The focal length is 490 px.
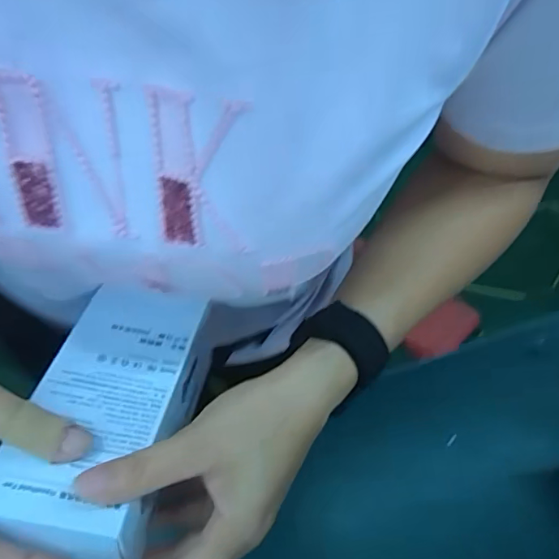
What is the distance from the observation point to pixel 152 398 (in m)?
0.265

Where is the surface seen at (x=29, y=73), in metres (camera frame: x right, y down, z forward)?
(-0.077, -0.062, 0.169)

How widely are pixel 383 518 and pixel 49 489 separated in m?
0.432

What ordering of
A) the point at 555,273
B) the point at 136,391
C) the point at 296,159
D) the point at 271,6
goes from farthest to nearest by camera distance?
the point at 555,273, the point at 136,391, the point at 296,159, the point at 271,6

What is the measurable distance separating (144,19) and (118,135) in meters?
0.038

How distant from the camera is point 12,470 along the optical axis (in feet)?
0.745

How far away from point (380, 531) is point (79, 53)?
54.8 centimetres

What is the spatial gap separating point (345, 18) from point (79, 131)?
94 millimetres

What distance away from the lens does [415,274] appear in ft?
0.955

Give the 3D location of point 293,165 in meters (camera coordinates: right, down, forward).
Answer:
(0.005, -0.038, 0.180)

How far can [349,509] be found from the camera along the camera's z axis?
56.0 cm

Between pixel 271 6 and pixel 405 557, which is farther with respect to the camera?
pixel 405 557

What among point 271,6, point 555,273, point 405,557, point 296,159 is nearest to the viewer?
point 271,6

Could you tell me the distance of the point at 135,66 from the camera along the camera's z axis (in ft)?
0.545

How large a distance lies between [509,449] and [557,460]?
5.1 centimetres

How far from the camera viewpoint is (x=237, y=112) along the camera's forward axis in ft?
0.547

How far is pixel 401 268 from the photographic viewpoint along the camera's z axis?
29.1 centimetres

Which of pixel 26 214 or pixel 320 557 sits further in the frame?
pixel 320 557

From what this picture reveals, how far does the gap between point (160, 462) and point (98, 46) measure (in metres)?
0.166

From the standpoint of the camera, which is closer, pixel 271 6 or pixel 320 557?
pixel 271 6

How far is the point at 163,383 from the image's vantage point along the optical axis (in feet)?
0.897

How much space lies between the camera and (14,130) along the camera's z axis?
6.97 inches

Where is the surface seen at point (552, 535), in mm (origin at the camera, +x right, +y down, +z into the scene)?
(291, 273, 471)
